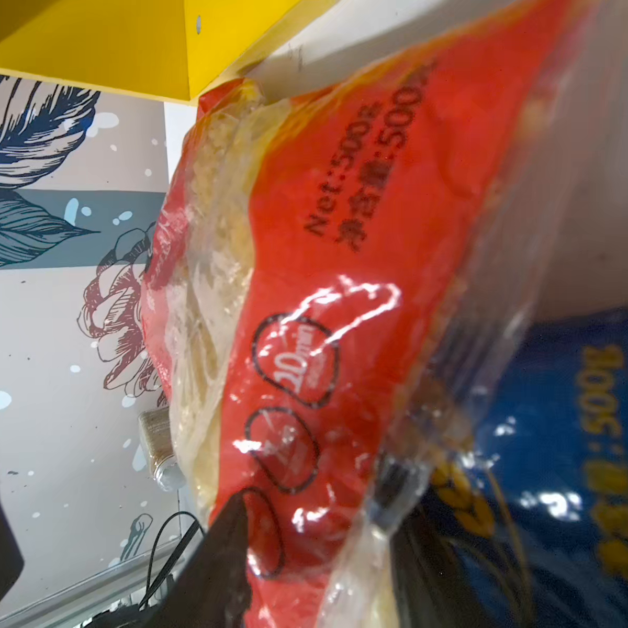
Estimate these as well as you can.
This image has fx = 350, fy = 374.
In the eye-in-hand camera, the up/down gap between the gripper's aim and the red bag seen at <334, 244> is 0.069 m up.
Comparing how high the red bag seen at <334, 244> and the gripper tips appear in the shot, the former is higher.
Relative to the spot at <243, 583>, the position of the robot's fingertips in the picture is higher.
